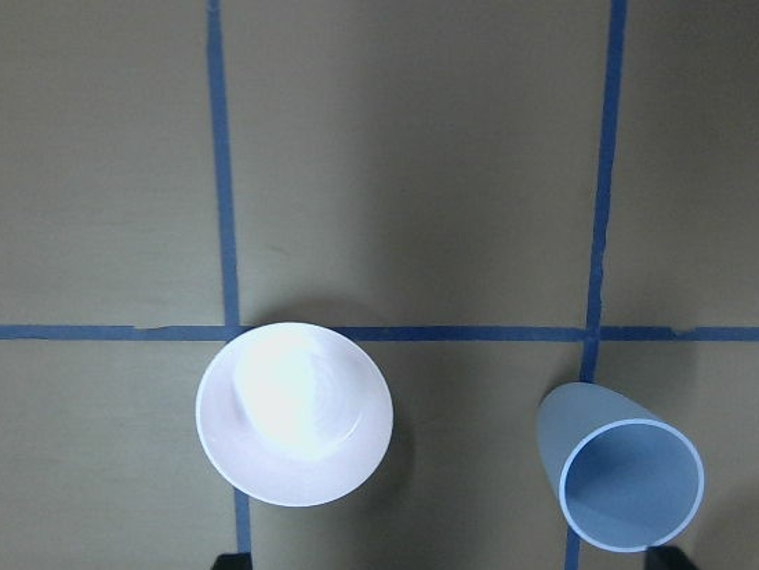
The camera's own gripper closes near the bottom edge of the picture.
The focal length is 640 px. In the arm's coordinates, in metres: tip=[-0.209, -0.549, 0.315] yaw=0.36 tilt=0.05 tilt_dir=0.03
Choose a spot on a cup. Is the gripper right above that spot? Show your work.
Cup: pixel (625, 475)
Spot straight below the gripper: (391, 358)
Error right in the image ~ 0.153 m
Error up in the image ~ -0.070 m
Image right, in the arm's axes = (cos(yaw), sin(yaw)) = (cos(0.36), sin(0.36)) = (0.936, 0.352)
Image up, in the arm's axes = (-sin(yaw), cos(yaw)) = (-0.352, 0.936)
Move = error right * image right + error up * image up = 0.153 * (0.936, 0.352) + (-0.070) * (-0.352, 0.936) = (0.168, -0.012) m
Target = tip + move = (-0.209, -0.549) + (0.168, -0.012) = (-0.041, -0.561) m
Distance to move = sqrt(0.168**2 + (-0.012)**2) = 0.168 m
Lined up (within 0.02 m)? 0.168 >= 0.02, so no
